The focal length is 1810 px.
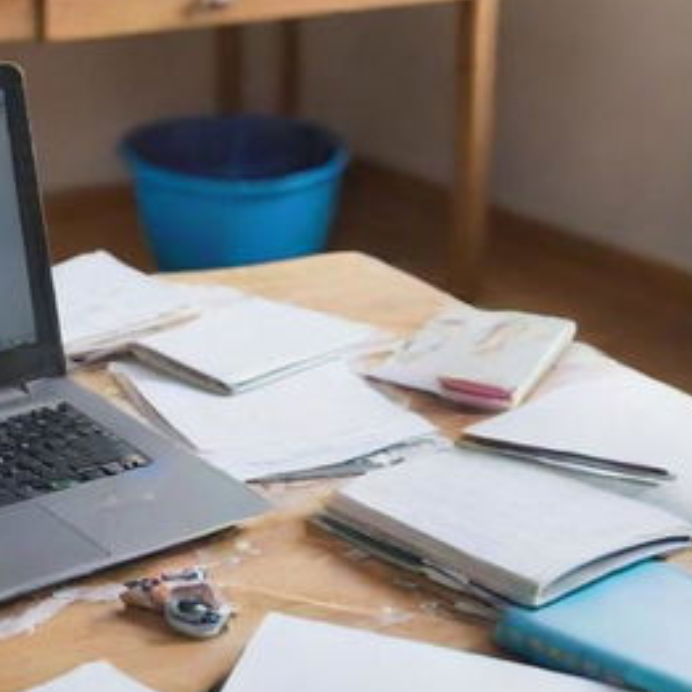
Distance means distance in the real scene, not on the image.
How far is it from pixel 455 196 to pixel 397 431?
2107 mm

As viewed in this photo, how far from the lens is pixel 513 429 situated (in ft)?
4.04

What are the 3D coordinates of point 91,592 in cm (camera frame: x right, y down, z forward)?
(-15, 14, 104)

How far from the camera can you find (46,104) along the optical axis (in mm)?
3723

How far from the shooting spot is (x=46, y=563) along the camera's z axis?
1049 millimetres

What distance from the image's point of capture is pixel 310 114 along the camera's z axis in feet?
13.4

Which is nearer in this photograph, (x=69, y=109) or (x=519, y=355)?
(x=519, y=355)

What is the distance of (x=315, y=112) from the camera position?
4.09 metres

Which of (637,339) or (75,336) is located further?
(637,339)

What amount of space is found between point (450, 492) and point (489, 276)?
239 cm

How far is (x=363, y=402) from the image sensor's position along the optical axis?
131cm

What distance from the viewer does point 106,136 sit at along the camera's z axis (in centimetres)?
383

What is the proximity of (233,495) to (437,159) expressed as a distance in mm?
2740

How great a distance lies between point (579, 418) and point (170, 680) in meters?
0.41

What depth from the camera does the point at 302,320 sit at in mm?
1465

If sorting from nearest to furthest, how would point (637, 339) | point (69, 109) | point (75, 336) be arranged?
1. point (75, 336)
2. point (637, 339)
3. point (69, 109)

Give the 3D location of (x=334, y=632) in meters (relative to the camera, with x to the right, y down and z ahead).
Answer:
(-0.01, 0.15, 0.99)

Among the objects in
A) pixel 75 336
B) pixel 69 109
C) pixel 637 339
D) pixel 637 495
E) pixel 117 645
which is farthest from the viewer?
pixel 69 109

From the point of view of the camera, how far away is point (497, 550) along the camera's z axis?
1.05 metres

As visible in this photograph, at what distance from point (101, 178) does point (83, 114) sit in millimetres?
146

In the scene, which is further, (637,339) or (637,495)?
(637,339)

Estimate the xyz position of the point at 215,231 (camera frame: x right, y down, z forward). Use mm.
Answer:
(-230, -202, 3177)

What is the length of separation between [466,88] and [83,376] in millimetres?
2001
